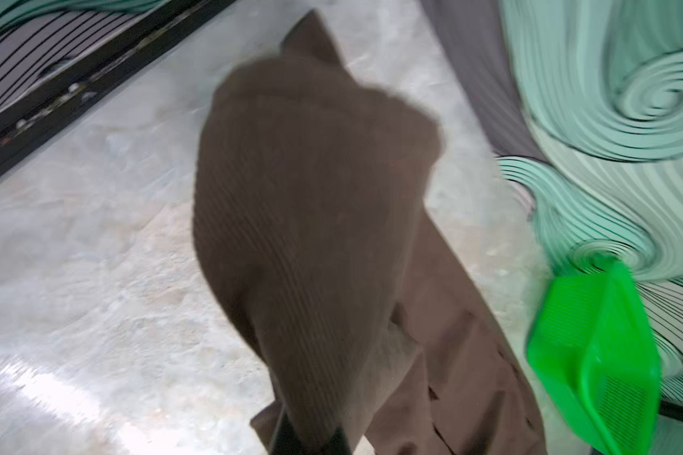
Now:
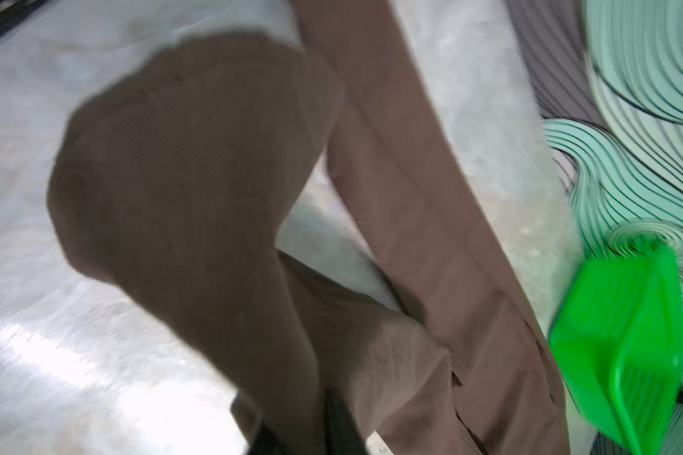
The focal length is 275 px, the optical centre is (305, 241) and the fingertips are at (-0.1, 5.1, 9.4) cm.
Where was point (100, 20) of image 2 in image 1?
[137, 109]
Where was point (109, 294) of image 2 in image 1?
[136, 311]
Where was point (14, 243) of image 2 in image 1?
[68, 272]
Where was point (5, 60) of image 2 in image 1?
[72, 142]
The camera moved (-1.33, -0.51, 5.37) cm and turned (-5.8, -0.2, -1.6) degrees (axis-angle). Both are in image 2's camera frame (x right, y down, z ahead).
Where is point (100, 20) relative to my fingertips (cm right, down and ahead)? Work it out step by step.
In image 1: (137, 109)
Lens distortion: small
Without the rotation = (137, 109) rotated by (5.8, 0.2, 1.6) degrees = (133, 68)
Shift in y = 68 − 20 = 48 px
Pixels from centre = 68 − 241 = -173 px
Depth = (focal length × move down − pixels from centre × move ahead) ÷ shift = (275 × (-0.51) − (-173) × 5.37) ÷ 48 = (-140.25 − (-929.01)) ÷ 48 = 788.76 ÷ 48 = 16.4 cm
Right of the camera ≈ -12.3 cm
Down from the camera ≈ -12.4 cm
From the fingertips = (right, down, depth) − fingertips = (-12.3, -12.4, 16.4) − (-0.1, 5.1, 9.4) = (-12.2, -17.5, 7.0) cm
Between the fingers? no
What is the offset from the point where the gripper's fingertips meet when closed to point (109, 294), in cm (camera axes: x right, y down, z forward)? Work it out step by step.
In image 1: (136, 311)
Lens distortion: small
Without the rotation = (136, 311) rotated by (5.8, 0.2, 1.6) degrees = (139, 277)
Shift in x = 139 − 109 = 30 px
Pixels from centre = 139 − 305 = -166 px
Depth = (focal length × move right − pixels from centre × move ahead) ÷ shift = (275 × (-1.33) − (-166) × 5.37) ÷ 30 = (-365.75 − (-891.42)) ÷ 30 = 525.67 ÷ 30 = 17.5 cm
Right of the camera ≈ -12.5 cm
Down from the camera ≈ 3.1 cm
From the fingertips = (right, down, depth) − fingertips = (-12.5, 3.1, 17.5) − (-0.1, 5.1, 9.4) = (-12.4, -2.0, 8.1) cm
Between the fingers? no
